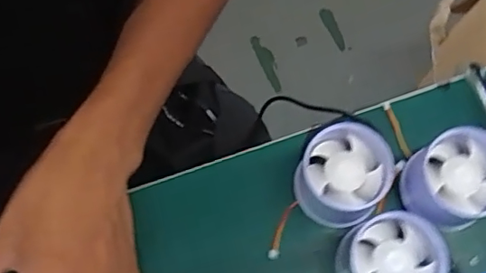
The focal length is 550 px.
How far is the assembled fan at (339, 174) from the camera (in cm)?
34.5
